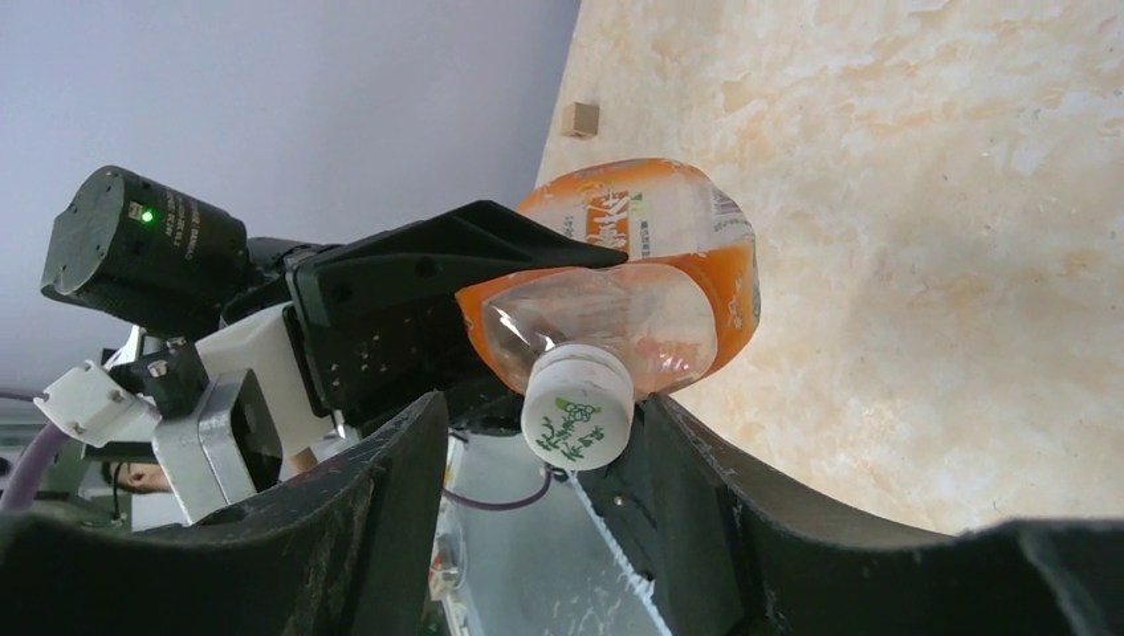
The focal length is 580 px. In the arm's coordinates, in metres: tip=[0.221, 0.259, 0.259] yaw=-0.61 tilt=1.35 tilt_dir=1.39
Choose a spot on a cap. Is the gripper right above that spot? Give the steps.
Cap: at (577, 408)
Where the gripper would land: (1016, 422)
Offset right in the picture ~ 0.003 m
Offset up in the picture ~ -0.001 m
Picture right, in the arm's axes = (cos(yaw), sin(yaw)) = (cos(-0.61), sin(-0.61)) = (0.820, -0.573)
Picture up, in the arm's axes = (-sin(yaw), cos(yaw)) = (0.573, 0.820)
Move = offset right * picture right + offset up * picture up = 0.003 * (0.820, -0.573) + (-0.001) * (0.573, 0.820) = (0.002, -0.003) m
Target = tip + move = (0.221, 0.259) + (0.002, -0.003) = (0.223, 0.256) m
Length of the move = sqrt(0.002**2 + (-0.003)**2) = 0.004 m
Lined up (within 0.02 m)? 0.004 < 0.02, so yes
